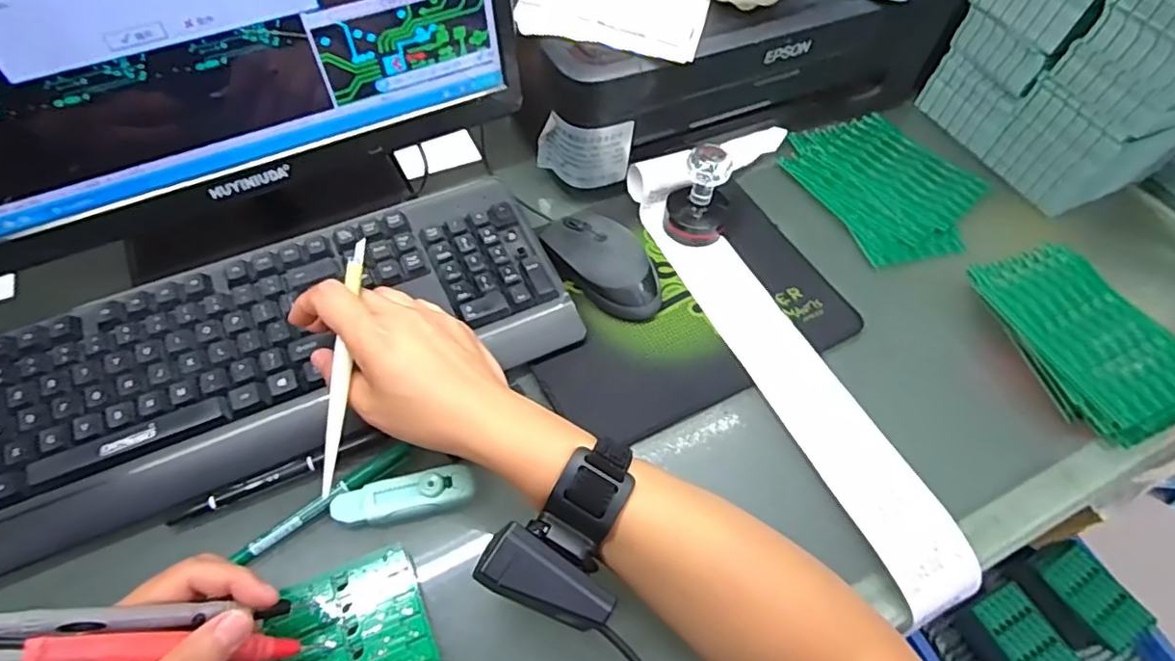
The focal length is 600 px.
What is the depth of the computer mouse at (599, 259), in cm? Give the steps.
Edges: (552, 221), (656, 314)
Physical span across the line of sight ~ 11.0 cm
Span in pixels = sqrt((656 - 552)**2 + (314 - 221)**2) = 140 px
Depth = focal length * physical span / span in pixels = 600 * 11.0 / 140 = 47.1 cm
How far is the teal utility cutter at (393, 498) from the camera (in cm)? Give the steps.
Edges: (329, 513), (475, 481)
Physical span across the line of sight ~ 9.4 cm
Span in pixels = sqrt((475 - 329)**2 + (513 - 481)**2) = 149 px
Depth = focal length * physical span / span in pixels = 600 * 9.4 / 149 = 37.9 cm
